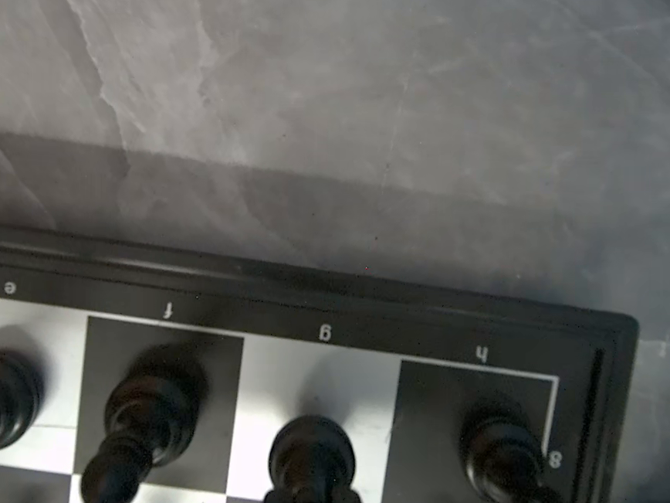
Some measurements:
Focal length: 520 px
Find the board. Give the pixel, then the depth in millimeters. Answer: (149, 267), 113 mm
Of pixel (14, 388) and pixel (351, 195), which sits deeper in the scene? Answer: Depth comparison of pixel (14, 388) and pixel (351, 195): the farther is pixel (351, 195).
how far pixel (143, 212) from pixel (454, 64)
Measure in millimeters. Answer: The real-world distance between pixel (143, 212) and pixel (454, 64) is approximately 87 mm.
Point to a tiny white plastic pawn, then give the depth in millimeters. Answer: I'd need a view that shows the tiny white plastic pawn, and this one doesn't.
